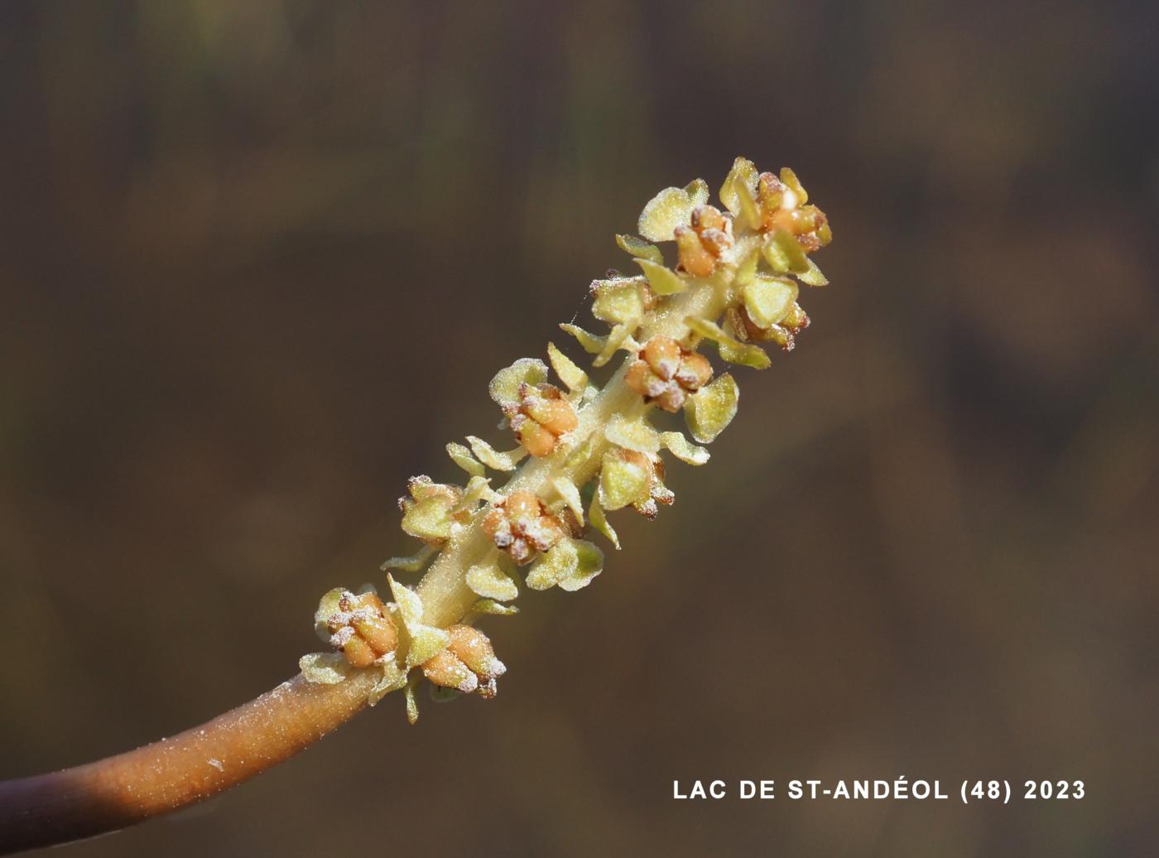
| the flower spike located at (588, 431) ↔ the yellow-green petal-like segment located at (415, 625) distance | 0.01 m |
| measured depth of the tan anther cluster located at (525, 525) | 0.05 m |
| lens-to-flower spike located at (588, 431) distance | 0.05 m |
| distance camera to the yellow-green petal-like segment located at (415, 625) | 0.05 m |
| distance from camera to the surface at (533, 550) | 0.05 m |
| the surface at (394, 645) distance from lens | 0.05 m |
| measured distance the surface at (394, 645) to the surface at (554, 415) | 0.01 m |
